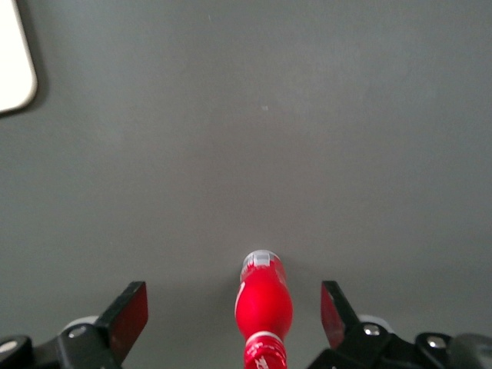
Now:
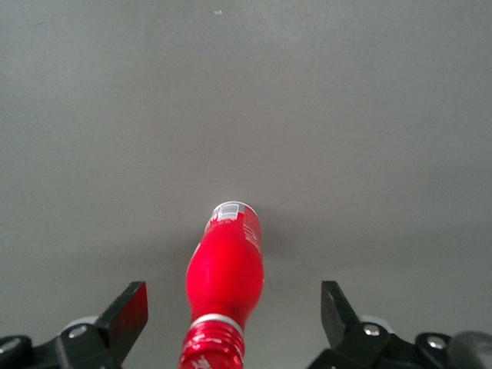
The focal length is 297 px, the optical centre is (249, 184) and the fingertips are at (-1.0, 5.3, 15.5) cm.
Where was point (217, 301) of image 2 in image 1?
[263, 322]
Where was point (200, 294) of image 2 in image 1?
[249, 319]
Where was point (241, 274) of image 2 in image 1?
[278, 306]
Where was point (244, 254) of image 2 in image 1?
[279, 292]
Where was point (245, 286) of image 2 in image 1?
[280, 315]
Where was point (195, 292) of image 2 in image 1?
[245, 319]
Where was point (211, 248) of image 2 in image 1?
[253, 286]
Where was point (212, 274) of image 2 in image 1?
[256, 304]
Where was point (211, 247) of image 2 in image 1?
[252, 285]
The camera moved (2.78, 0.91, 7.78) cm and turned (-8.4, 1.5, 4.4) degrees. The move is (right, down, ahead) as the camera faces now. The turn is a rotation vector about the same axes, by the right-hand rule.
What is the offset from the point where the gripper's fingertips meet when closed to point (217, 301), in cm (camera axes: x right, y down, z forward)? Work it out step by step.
In image 1: (263, 322)
Lens distortion: small
Corrected for the turn = (263, 322) rotated by (8.4, -1.5, -4.4) degrees = (263, 271)
Disparity in x = 263 - 217 = 46 px
Pixels from centre = 263 - 249 = 14 px
Depth = (focal length * move right - pixels from centre * move ahead) / disparity = (297 * 2.78 - 14 * 7.78) / 46 = (825.66 - 108.92) / 46 = 716.74 / 46 = 15.6 cm
Right of the camera = (x - centre x) * depth / focal length = (217 - 249) * 15.6 / 297 = -1.7 cm
Down from the camera = (y - centre y) * depth / focal length = (301 - 184) * 15.6 / 297 = 6.1 cm
From the fingertips = (right, down, depth) - fingertips = (-1.7, 6.1, 15.6) - (-1.0, 5.3, 15.5) = (-0.7, 0.8, 0.1) cm
If I closed now, would that point be between the fingertips? yes
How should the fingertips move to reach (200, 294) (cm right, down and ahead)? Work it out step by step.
In image 1: (249, 319)
Lens distortion: small
Corrected for the turn = (249, 319) rotated by (8.4, -1.5, -4.4) degrees = (250, 269)
Disparity in x = 250 - 200 = 50 px
Pixels from centre = 250 - 249 = 1 px
Depth = (focal length * move right - pixels from centre * move ahead) / disparity = (297 * 2.78 - 1 * 7.78) / 50 = (825.66 - 7.78) / 50 = 817.88 / 50 = 16.4 cm
Right of the camera = (x - centre x) * depth / focal length = (200 - 249) * 16.4 / 297 = -2.7 cm
Down from the camera = (y - centre y) * depth / focal length = (294 - 184) * 16.4 / 297 = 6.1 cm
From the fingertips = (right, down, depth) - fingertips = (-2.7, 6.1, 16.4) - (-1.0, 5.3, 15.5) = (-1.7, 0.8, 0.9) cm
If I closed now, would that point be between the fingertips? maybe
